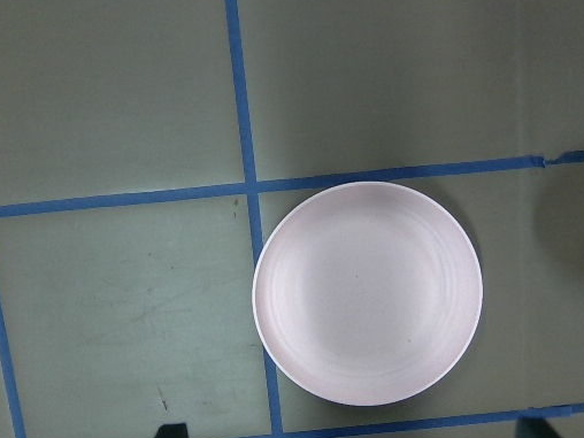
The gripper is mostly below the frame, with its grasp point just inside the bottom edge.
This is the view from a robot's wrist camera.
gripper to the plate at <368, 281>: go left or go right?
Right
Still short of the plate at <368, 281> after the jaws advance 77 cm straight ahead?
No
